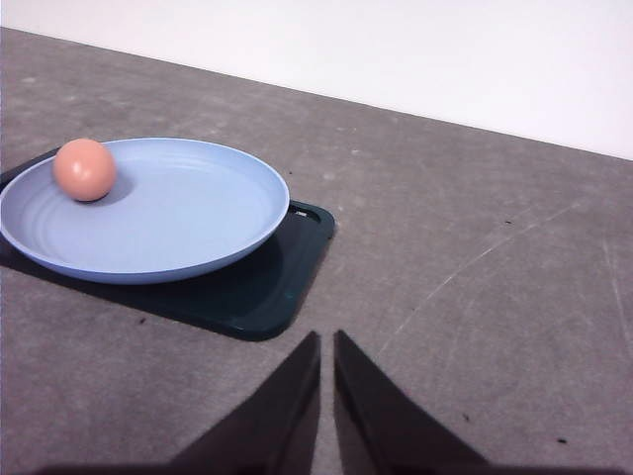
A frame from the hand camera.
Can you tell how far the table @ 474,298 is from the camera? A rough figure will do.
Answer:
34 cm.
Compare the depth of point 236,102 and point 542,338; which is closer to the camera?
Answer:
Point 542,338.
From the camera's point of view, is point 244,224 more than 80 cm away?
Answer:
Nope.
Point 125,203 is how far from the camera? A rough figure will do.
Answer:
36 cm.
